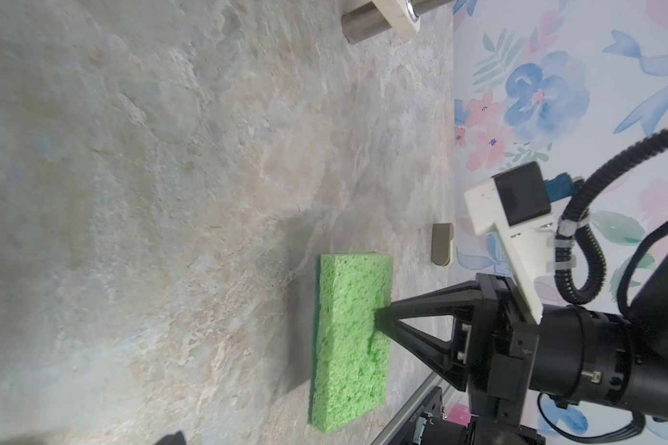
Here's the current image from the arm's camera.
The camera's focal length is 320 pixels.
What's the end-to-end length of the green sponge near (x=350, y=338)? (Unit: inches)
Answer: Approx. 4.6 in
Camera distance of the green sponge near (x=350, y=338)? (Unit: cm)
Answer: Approx. 23.2 cm
